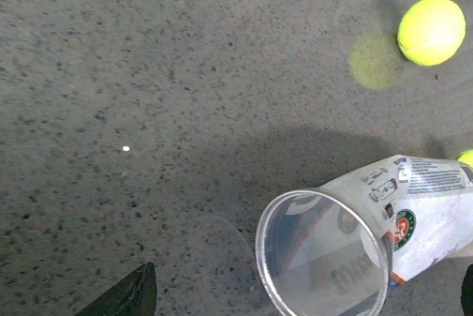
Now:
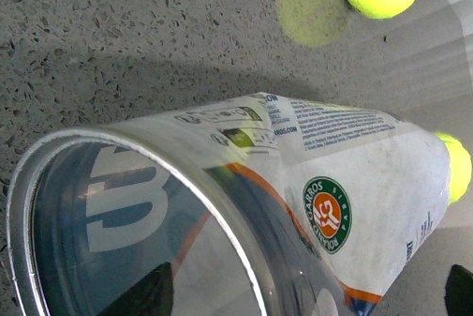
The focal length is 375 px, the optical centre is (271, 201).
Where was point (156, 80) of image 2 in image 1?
[293, 125]
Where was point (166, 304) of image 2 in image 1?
on the gripper
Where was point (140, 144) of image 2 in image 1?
moved
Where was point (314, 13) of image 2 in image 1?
[379, 68]
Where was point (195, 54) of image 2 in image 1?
[311, 109]
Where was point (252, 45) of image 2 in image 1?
[340, 98]
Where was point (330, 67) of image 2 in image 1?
[392, 105]
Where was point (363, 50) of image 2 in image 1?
[418, 88]
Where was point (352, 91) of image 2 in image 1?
[410, 121]
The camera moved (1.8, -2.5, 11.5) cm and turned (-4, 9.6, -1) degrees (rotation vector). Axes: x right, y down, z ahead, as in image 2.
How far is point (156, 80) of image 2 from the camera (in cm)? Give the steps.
Match in image 1: (293, 125)
Lens distortion: small
Corrected for the turn = (293, 125) rotated by (4, -9.6, 1) degrees = (231, 97)
Disparity in x = 231 - 156 = 75 px
Pixels from centre = 231 - 271 = -40 px
Depth = (focal length × move right - pixels from centre × move ahead) / disparity = (375 × 1.8 - (-40) × 11.5) / 75 = (675 - (-460)) / 75 = 1135 / 75 = 15.1 cm
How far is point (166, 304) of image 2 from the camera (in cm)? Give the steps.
Match in image 1: it moves with the camera, so can't triangulate
Estimated depth ≈ 9.7 cm
